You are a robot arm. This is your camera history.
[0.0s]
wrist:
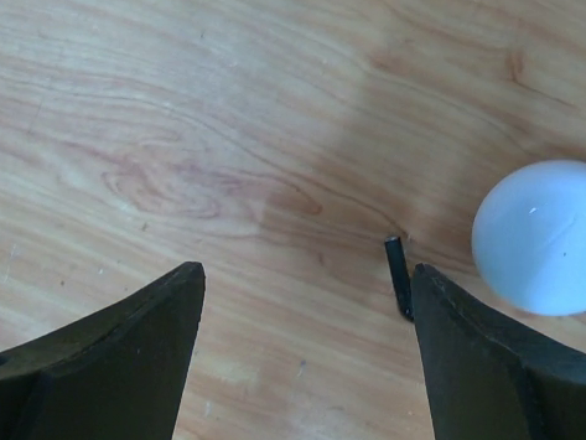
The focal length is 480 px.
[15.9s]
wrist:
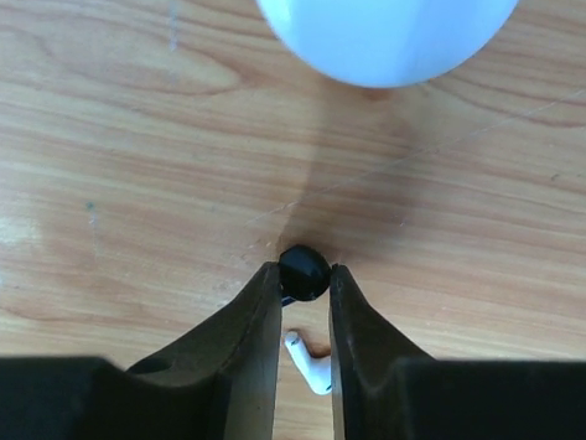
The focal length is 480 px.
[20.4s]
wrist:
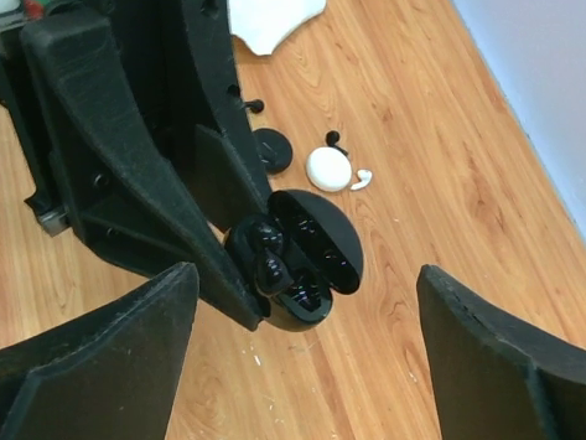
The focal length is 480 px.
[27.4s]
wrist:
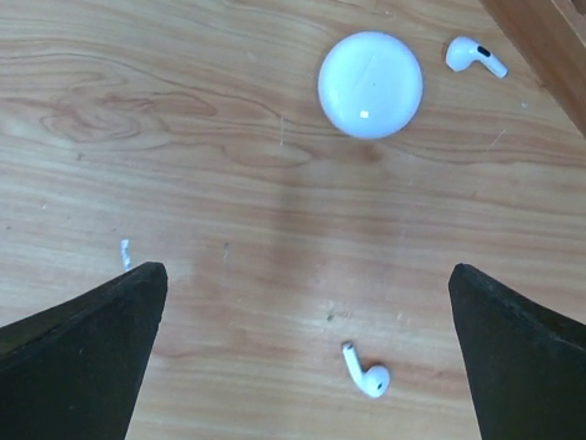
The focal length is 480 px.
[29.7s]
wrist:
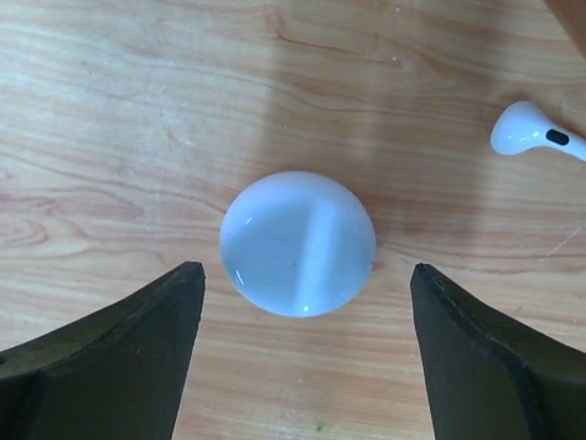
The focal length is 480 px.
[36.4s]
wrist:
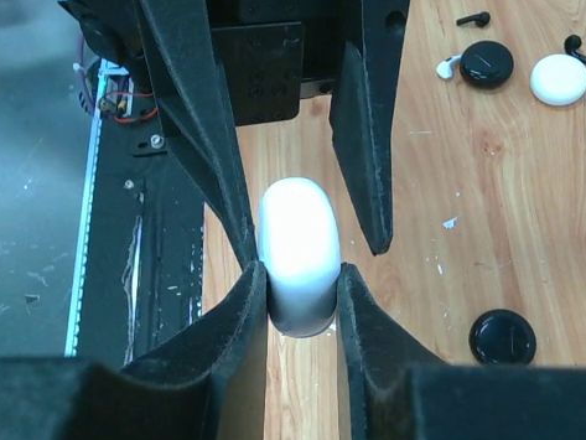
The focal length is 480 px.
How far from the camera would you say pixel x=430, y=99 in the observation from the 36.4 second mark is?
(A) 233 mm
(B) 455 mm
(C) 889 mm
(B)
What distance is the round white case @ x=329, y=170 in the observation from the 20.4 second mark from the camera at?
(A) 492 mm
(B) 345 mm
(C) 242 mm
(A)
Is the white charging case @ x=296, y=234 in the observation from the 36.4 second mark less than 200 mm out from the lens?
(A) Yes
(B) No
(A)
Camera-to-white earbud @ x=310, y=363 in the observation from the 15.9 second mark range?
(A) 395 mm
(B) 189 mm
(B)
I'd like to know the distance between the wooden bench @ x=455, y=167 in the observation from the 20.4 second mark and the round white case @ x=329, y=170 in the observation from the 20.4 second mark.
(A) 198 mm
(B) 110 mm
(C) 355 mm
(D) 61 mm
(A)
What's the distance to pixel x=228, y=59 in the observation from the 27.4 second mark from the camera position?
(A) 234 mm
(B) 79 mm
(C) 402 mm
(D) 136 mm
(A)
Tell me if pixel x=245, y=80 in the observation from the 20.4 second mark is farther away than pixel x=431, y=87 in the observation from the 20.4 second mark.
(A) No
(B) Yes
(A)
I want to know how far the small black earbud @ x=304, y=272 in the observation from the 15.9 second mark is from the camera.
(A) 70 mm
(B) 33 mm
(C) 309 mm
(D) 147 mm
(D)
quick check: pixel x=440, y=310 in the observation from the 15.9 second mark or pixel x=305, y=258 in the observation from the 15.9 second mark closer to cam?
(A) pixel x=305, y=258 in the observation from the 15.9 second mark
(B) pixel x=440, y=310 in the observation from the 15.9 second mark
(A)
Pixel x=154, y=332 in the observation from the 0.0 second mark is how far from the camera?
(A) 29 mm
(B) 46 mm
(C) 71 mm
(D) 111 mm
(D)
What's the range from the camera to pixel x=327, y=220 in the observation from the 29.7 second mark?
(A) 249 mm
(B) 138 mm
(B)
